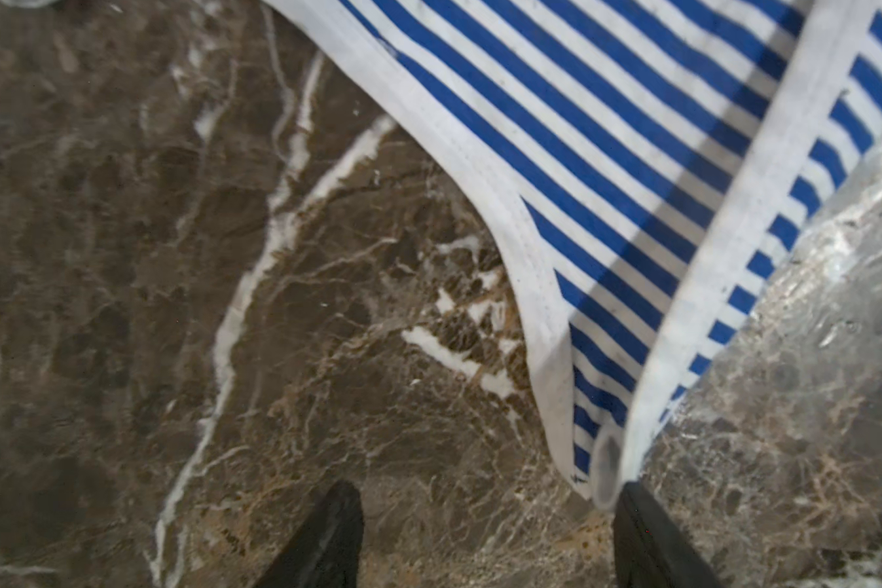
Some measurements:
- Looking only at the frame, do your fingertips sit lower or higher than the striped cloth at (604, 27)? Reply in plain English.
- The fingertips are lower in the frame.
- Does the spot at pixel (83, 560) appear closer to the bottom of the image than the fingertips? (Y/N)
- Y.
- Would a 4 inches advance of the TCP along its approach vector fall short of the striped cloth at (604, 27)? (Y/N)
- N
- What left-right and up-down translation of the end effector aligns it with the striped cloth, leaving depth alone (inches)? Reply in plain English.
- Just 1 inch to the right and 3 inches up.
